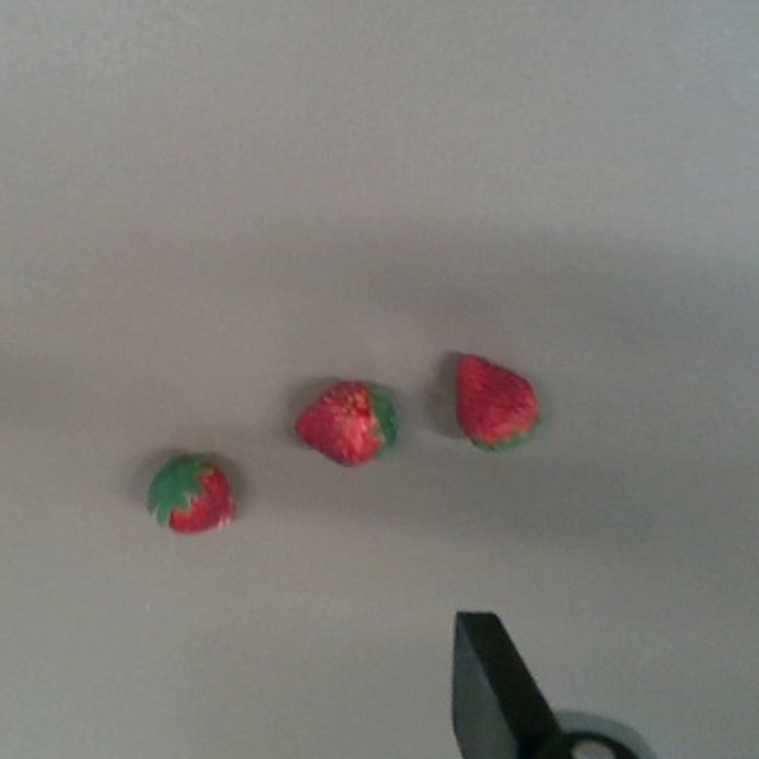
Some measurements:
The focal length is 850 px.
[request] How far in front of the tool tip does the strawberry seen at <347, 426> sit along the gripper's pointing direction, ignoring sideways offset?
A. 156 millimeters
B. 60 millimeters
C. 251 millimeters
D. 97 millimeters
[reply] A
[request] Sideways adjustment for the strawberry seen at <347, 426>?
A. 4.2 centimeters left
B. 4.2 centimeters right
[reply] B
